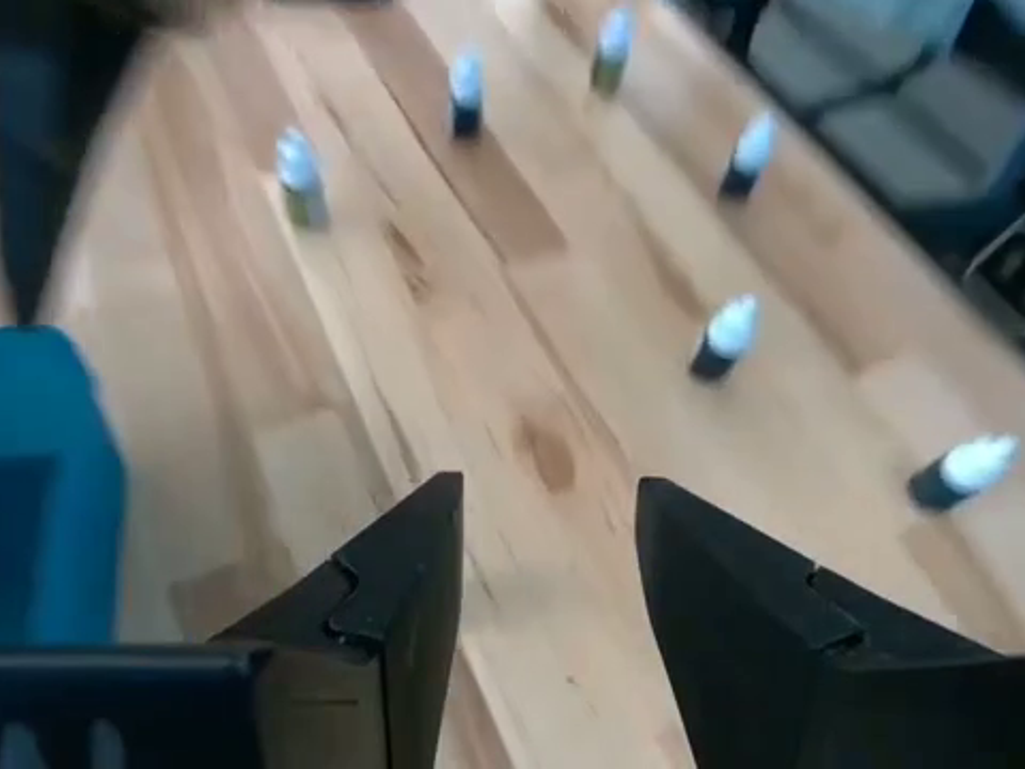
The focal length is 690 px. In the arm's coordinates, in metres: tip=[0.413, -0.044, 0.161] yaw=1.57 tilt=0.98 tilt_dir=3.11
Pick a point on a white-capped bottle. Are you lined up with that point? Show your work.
White-capped bottle: at (972, 466)
Going straight down, the gripper lands at: (510, 715)
Offset right in the image ~ 0.180 m
Offset up in the image ~ 0.084 m
Image right, in the arm's axes = (cos(yaw), sin(yaw)) = (cos(1.57), sin(1.57)) = (0.001, 1.000)
Image up, in the arm's axes = (-sin(yaw), cos(yaw)) = (-1.000, 0.001)
Move = offset right * image right + offset up * image up = 0.180 * (0.001, 1.000) + 0.084 * (-1.000, 0.001) = (-0.084, 0.180) m
Goal = tip + move = (0.413, -0.044) + (-0.084, 0.180) = (0.329, 0.136) m
Length of the move = sqrt((-0.084)**2 + 0.180**2) = 0.199 m
Lined up (within 0.02 m)? 0.199 >= 0.02, so no
